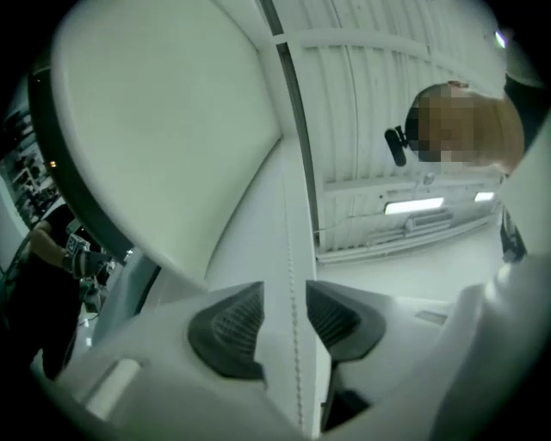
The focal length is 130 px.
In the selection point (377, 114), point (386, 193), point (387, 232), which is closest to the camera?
point (377, 114)

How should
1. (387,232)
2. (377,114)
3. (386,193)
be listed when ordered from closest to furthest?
(377,114) < (386,193) < (387,232)

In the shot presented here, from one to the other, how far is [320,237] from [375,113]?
181.3 cm

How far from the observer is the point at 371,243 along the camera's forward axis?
1942 millimetres

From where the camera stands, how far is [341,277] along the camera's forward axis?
7.076 feet

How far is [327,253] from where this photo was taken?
2.153 m

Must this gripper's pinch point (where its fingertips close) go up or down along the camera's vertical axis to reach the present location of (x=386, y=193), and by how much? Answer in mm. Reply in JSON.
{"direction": "up", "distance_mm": 437}

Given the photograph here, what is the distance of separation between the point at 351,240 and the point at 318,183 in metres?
1.538

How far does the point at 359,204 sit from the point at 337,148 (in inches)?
35.71

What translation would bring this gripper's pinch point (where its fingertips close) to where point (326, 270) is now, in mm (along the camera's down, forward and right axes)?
(927, 2192, 862)

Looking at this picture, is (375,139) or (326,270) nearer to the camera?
(375,139)

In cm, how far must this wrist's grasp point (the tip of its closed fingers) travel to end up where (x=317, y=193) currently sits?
147.1

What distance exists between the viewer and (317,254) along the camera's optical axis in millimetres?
2149

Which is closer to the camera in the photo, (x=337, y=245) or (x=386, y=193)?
(x=386, y=193)

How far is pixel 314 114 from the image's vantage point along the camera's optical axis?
92.8 cm

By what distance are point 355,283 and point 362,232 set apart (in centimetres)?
93.7

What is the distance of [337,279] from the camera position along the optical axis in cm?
215.2

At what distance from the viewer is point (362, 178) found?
4.845ft

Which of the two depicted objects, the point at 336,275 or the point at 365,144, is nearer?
the point at 365,144

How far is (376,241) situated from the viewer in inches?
78.25

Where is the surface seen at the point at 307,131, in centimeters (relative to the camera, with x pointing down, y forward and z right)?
(-80.4, 102.9, 24.1)

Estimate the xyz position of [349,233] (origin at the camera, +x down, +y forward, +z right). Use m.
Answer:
(0.256, 2.169, 1.241)

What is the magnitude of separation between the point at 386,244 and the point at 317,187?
5.653ft

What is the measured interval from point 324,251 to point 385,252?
1163 mm

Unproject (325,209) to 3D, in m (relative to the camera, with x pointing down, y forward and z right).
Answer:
(-0.149, 1.873, 0.655)

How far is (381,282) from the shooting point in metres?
1.880
